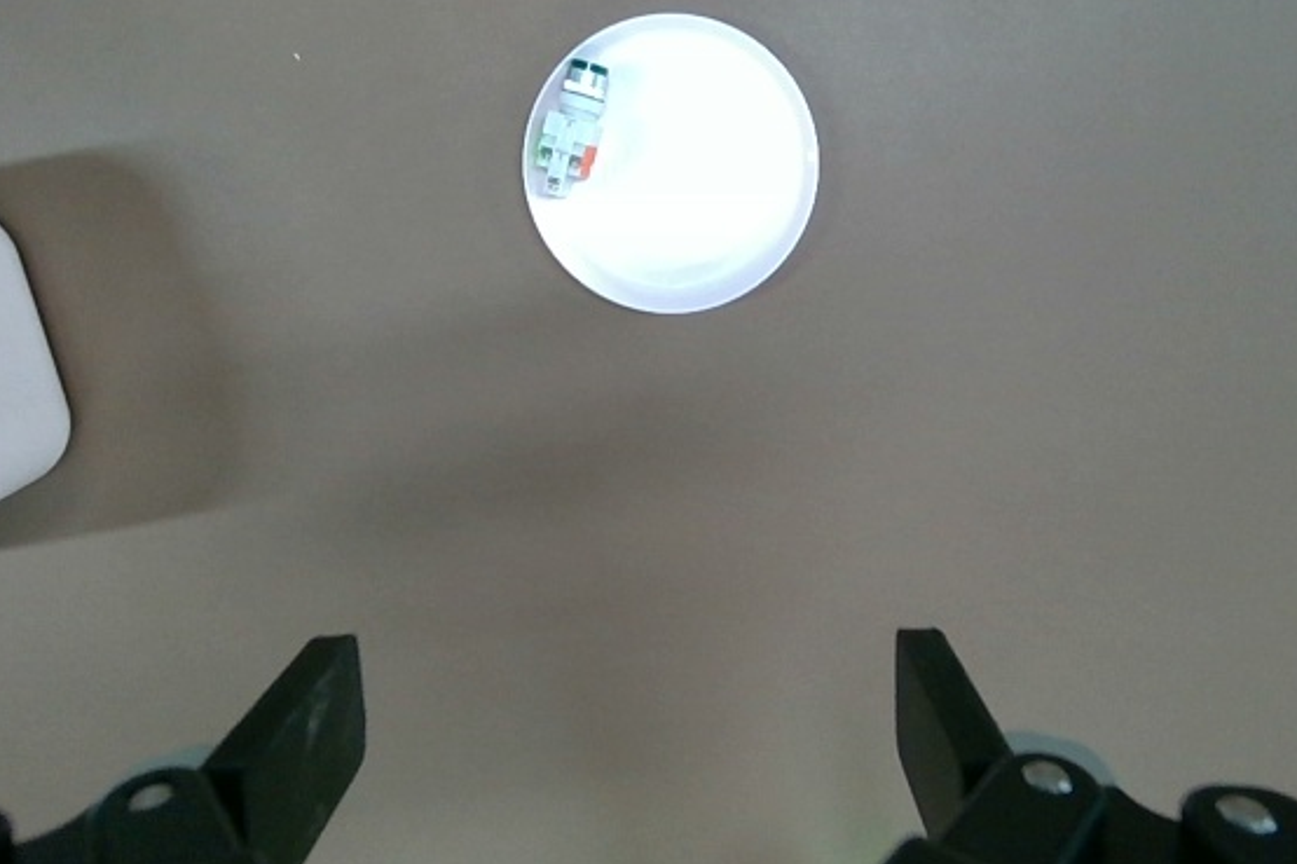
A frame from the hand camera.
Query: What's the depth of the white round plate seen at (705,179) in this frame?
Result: It's about 22.8 inches away.
